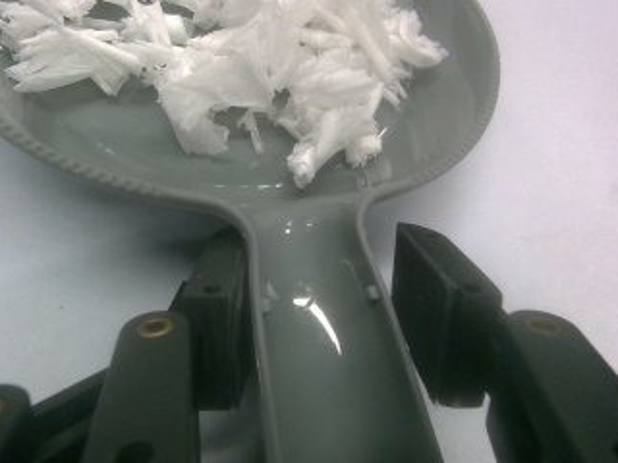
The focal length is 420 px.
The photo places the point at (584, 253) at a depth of 6.3 inches.
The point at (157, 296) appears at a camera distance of 4.4 inches.
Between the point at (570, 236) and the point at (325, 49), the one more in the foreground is the point at (325, 49).
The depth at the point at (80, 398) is 2.3 inches.
